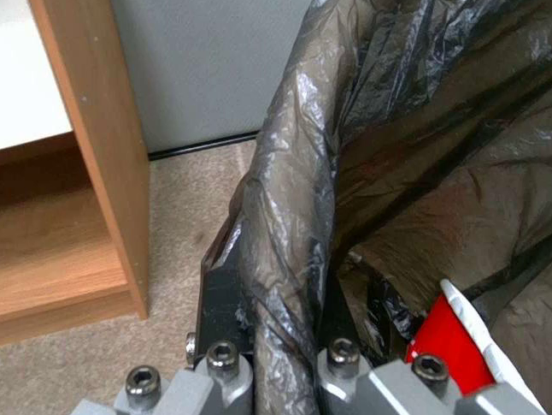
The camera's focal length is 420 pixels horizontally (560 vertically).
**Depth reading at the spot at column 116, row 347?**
0.600 m.

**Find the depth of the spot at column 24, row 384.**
0.567 m.

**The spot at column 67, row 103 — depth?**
0.426 m.

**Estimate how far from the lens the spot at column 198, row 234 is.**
0.725 m.

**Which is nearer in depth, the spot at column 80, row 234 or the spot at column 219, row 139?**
The spot at column 80, row 234.

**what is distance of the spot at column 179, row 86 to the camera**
0.782 m.

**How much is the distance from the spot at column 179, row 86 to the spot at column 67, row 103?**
0.369 m.

